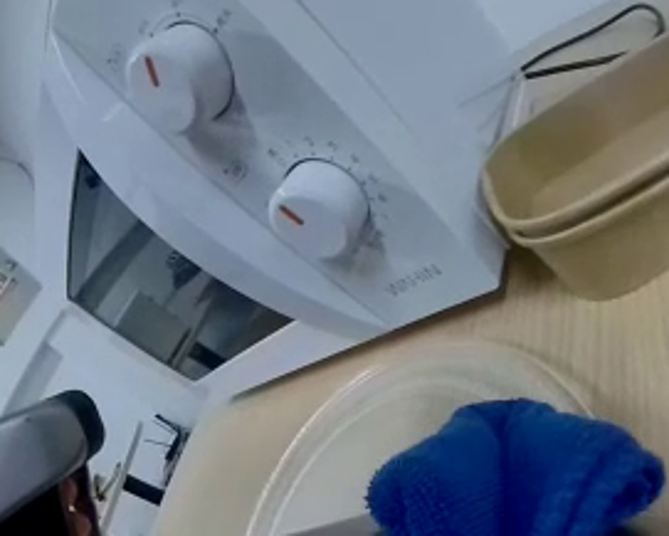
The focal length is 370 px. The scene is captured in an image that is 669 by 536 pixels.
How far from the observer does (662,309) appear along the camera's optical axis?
10.1cm

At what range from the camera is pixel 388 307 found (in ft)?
0.69

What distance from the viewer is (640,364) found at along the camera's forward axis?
0.10m

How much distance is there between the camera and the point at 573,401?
0.360ft

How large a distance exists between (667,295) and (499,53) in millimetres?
303

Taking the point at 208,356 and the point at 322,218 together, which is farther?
the point at 208,356

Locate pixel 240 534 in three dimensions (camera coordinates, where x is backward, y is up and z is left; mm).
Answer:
(-261, -195, 87)

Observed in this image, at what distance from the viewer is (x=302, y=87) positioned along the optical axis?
138 millimetres

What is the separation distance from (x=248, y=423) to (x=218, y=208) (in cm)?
27.1

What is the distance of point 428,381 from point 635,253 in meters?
0.12

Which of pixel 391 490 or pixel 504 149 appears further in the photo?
pixel 504 149

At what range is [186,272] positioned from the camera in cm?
27.6

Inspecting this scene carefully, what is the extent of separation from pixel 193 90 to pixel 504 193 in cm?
14.3

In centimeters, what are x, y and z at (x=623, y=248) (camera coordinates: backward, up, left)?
(-10.8, 1.1, -10.1)

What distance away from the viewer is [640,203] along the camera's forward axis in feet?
0.30

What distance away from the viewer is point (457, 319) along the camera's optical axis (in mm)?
205

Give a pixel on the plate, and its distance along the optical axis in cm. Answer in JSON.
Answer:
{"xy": [322, 448], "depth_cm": 23.4}

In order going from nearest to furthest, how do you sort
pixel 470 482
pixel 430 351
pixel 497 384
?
pixel 470 482, pixel 497 384, pixel 430 351
